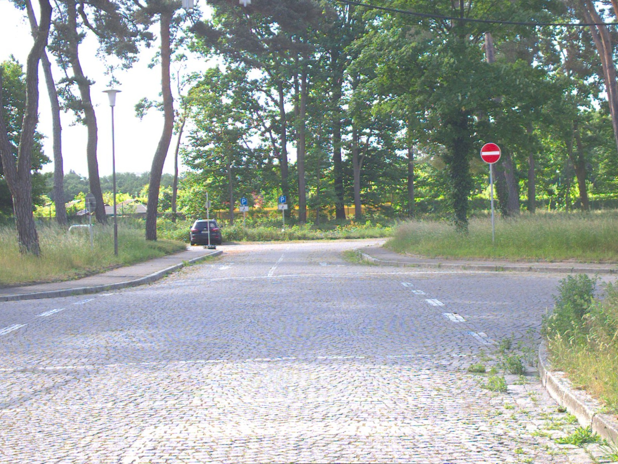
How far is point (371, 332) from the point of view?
16.4 metres

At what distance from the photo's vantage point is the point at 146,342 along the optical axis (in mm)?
15973

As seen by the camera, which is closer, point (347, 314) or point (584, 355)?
point (584, 355)

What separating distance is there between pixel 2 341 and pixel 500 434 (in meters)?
9.27

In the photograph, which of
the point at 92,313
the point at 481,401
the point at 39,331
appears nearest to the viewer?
the point at 481,401

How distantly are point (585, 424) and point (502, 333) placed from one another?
6554 millimetres

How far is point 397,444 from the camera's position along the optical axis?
869cm

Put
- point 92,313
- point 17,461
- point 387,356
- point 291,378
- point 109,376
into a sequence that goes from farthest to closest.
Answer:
point 92,313
point 387,356
point 109,376
point 291,378
point 17,461

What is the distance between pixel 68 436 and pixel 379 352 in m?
5.50

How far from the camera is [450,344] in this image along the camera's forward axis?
48.8 ft

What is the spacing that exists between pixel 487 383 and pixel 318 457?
3546 mm

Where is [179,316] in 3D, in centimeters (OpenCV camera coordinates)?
(-192, 125, 1967)

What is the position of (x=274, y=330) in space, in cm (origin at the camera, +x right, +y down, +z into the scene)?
(-45, 125, 1700)

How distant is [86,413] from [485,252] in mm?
28896

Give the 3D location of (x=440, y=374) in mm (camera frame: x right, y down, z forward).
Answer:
(1215, 1310, 12248)

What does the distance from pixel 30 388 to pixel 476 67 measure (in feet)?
101

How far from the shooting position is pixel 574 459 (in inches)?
330

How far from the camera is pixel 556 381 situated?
11.2 metres

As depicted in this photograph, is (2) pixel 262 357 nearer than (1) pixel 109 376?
No

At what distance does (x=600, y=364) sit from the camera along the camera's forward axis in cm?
1054

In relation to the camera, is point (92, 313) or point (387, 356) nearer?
point (387, 356)

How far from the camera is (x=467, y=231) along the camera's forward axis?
144ft

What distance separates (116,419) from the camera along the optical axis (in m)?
9.98
